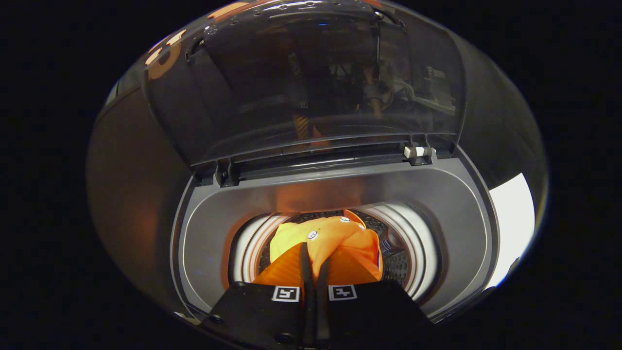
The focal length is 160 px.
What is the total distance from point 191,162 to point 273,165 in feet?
0.474

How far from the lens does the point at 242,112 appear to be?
0.146m

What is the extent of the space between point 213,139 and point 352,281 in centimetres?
22.6

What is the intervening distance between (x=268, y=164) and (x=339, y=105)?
0.116 m

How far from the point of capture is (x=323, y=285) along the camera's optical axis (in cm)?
7.3

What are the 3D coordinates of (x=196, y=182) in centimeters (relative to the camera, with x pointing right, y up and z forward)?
(-18.4, -0.9, 18.9)

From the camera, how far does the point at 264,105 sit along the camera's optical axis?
143 mm

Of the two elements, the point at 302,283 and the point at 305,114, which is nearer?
the point at 302,283

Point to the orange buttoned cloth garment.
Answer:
(335, 238)

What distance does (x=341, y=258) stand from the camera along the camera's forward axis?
10.6 cm

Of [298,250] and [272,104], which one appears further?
[272,104]

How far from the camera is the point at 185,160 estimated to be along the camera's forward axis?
0.603ft

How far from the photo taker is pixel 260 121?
0.156 m

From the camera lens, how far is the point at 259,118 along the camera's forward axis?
154 millimetres

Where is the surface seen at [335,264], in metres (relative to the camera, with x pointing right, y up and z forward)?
(0.015, -0.073, 0.098)

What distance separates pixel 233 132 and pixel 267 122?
4.8cm

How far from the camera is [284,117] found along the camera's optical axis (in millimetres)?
155

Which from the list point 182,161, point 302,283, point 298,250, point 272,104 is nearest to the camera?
point 302,283
